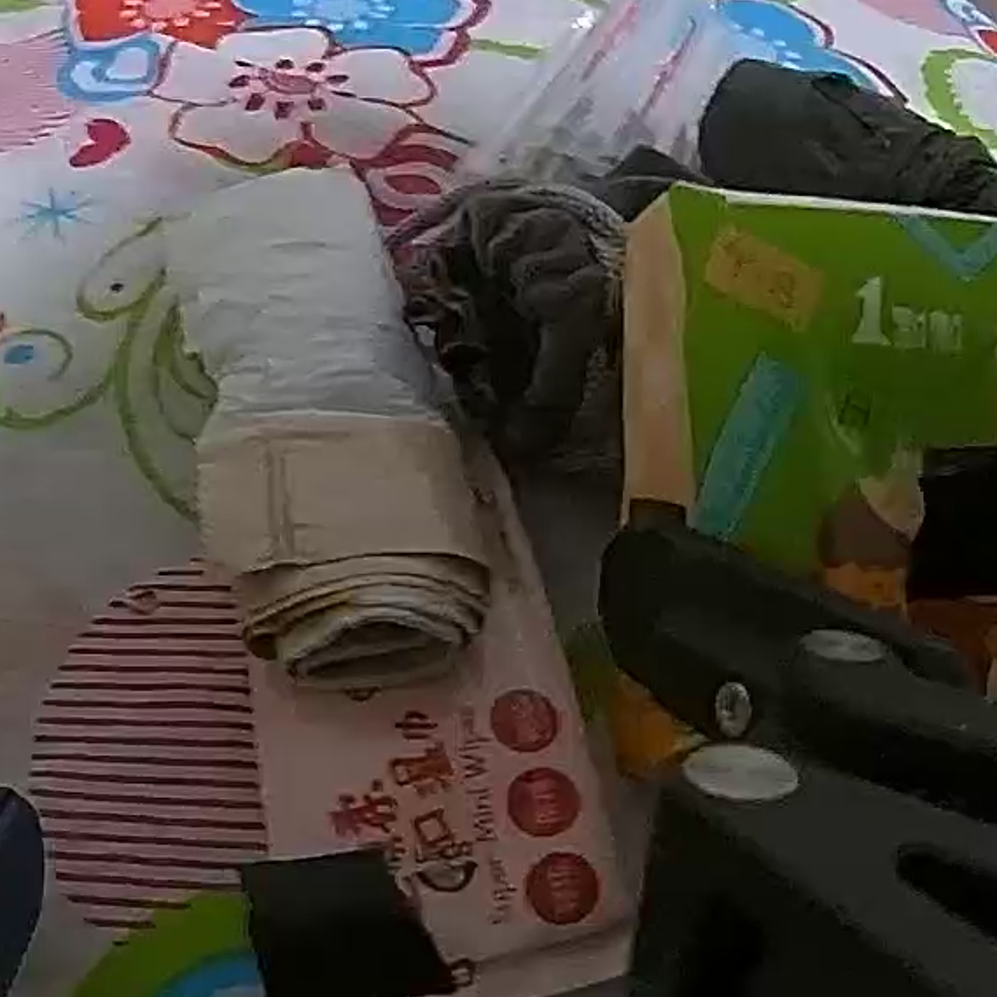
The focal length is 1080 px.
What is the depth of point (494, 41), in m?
0.261
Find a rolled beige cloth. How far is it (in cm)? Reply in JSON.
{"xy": [338, 492], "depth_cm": 13.3}
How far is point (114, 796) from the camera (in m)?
0.133
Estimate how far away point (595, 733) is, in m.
0.129
